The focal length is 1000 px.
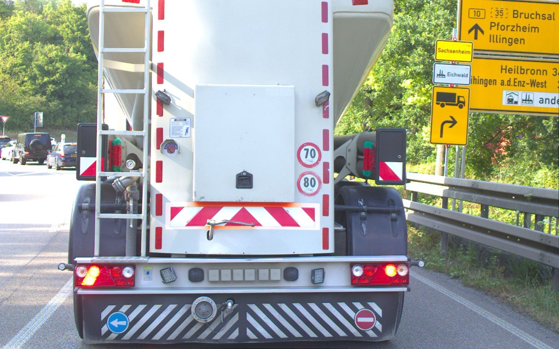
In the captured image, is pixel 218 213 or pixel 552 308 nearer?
pixel 218 213

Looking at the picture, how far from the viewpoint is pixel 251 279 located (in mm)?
7150

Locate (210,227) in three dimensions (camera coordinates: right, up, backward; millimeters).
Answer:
(-479, -398, -7099)

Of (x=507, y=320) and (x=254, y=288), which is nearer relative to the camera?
(x=254, y=288)

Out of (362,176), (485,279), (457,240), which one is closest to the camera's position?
(362,176)

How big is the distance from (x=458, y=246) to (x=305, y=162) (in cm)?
706

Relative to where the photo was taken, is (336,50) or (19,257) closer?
(336,50)

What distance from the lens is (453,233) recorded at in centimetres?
1315

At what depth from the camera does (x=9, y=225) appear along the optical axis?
762 inches

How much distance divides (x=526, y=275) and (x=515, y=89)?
730 cm

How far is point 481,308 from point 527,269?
54.7 inches

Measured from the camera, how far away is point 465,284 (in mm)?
11540

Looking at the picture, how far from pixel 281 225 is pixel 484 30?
37.4 feet

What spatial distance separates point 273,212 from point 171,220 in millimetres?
748

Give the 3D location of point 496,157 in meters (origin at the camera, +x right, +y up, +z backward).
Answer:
(6.95, 0.43, -31.71)

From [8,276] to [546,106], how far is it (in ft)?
33.3

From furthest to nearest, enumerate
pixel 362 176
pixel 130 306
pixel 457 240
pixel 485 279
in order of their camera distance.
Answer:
pixel 457 240 > pixel 485 279 > pixel 362 176 > pixel 130 306

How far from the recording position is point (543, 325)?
8840 millimetres

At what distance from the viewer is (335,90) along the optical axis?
7346mm

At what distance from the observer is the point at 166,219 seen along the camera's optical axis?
7.18 metres

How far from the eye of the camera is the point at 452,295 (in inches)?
422

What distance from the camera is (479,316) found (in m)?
9.41

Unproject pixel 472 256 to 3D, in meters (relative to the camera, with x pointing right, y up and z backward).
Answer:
(2.60, -1.14, -13.31)
